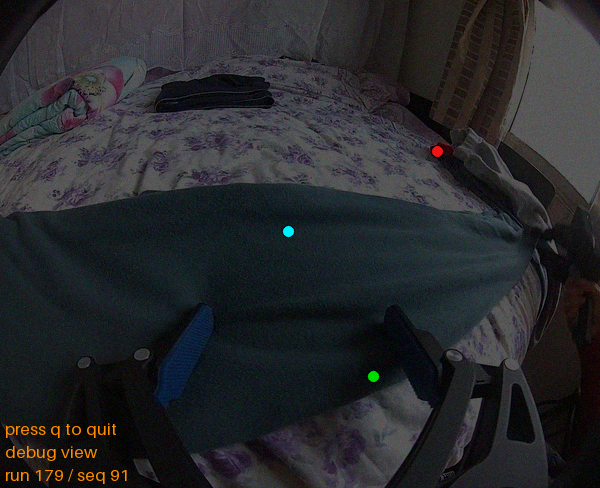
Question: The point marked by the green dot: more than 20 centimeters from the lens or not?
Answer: No

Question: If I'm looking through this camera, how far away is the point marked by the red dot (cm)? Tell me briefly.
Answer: About 49 centimeters.

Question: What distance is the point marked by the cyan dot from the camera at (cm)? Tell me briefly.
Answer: 14 centimeters from the camera.

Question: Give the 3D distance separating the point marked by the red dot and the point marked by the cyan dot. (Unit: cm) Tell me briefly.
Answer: It's about 57 centimeters.

